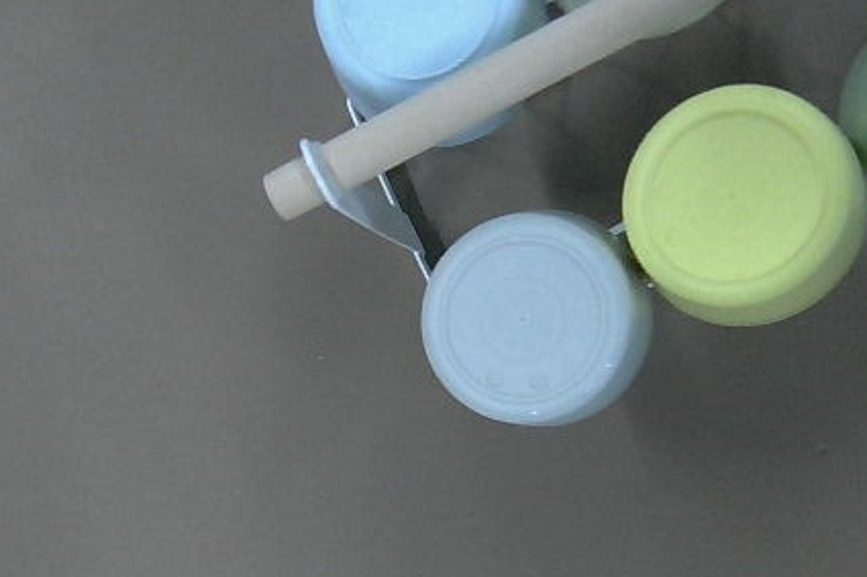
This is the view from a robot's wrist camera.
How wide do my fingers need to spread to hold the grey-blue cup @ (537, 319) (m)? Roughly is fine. 0.06 m
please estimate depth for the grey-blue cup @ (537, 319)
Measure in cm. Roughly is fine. 26 cm
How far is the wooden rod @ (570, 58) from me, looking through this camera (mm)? 235 mm
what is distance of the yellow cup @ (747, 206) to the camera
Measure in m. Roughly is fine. 0.24 m
